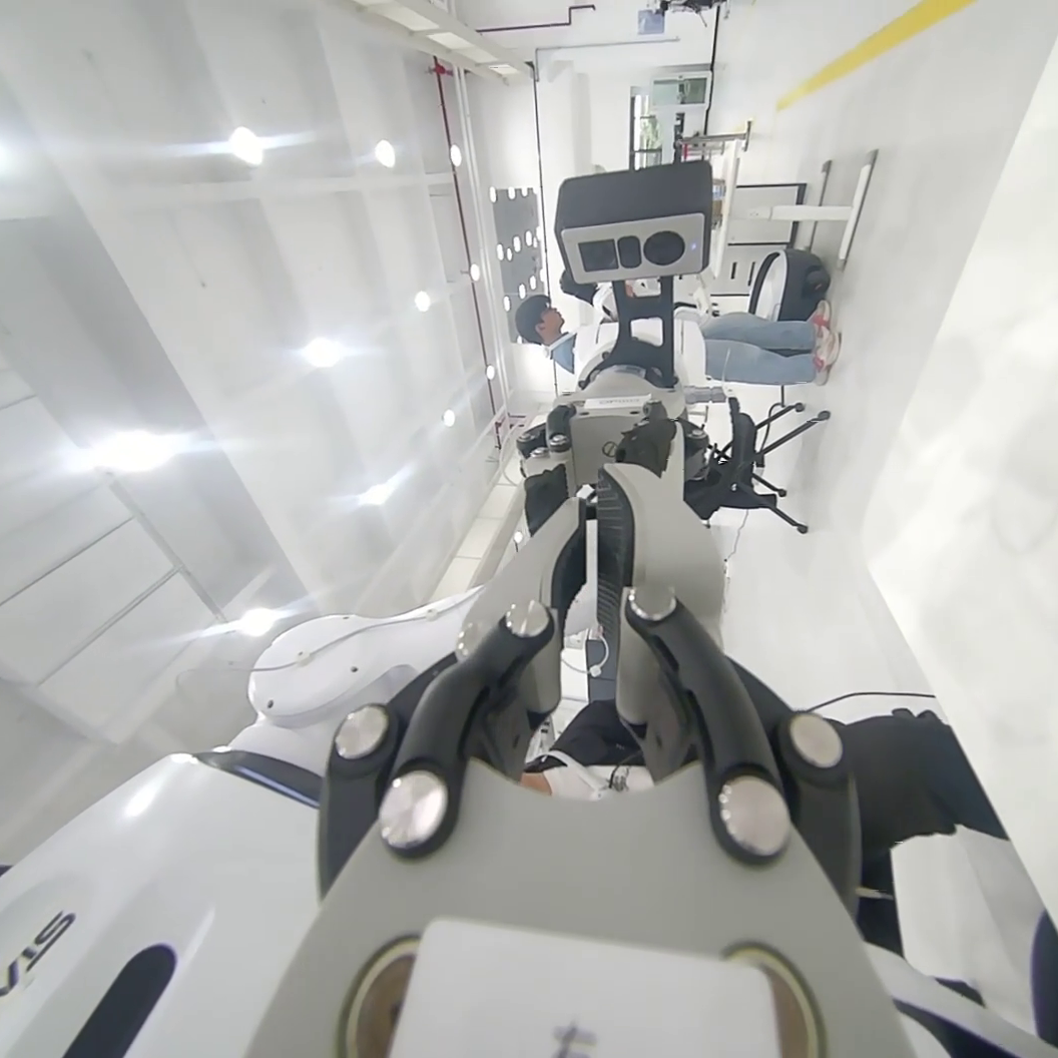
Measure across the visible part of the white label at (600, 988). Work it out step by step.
Actual span ≈ 3.6 cm
Opposite edges: (409, 988), (768, 988)
Apparent span = 768 − 409 = 359 px
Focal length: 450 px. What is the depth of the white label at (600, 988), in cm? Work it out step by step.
Depth = focal length × actual span ÷ apparent span = 450 × 3.6 ÷ 359 = 4.5 cm
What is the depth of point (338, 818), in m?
0.06
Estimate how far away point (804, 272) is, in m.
2.35
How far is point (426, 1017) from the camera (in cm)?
4.4
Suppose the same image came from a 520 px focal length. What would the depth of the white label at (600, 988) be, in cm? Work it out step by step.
Depth = focal length × actual span ÷ apparent span = 520 × 3.6 ÷ 359 = 5.2 cm
